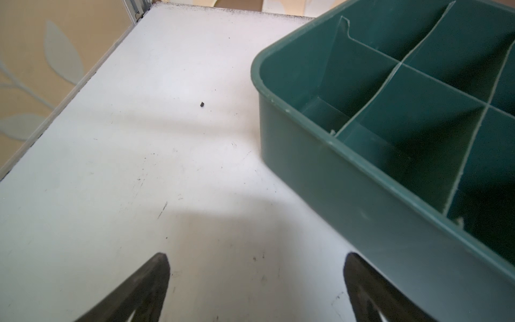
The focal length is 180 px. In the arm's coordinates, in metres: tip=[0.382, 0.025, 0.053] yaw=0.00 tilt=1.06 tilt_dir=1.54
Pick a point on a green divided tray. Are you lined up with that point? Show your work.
Green divided tray: pixel (385, 86)
Going straight down, the gripper lands at: (252, 271)
Offset right in the image ~ 0.101 m
Offset up in the image ~ 0.112 m
Image right, in the arm's axes = (cos(yaw), sin(yaw)) = (cos(0.00), sin(0.00)) = (1.000, 0.000)
Image up, in the arm's axes = (-sin(yaw), cos(yaw)) = (0.000, 1.000)
Move = offset right * image right + offset up * image up = 0.101 * (1.000, 0.000) + 0.112 * (0.000, 1.000) = (0.101, 0.112) m
New position = tip + move = (0.382, 0.025) + (0.101, 0.112) = (0.483, 0.137) m
Distance to move = sqrt(0.101**2 + 0.112**2) = 0.151 m
Lined up (within 0.02 m)? 0.151 >= 0.02, so no
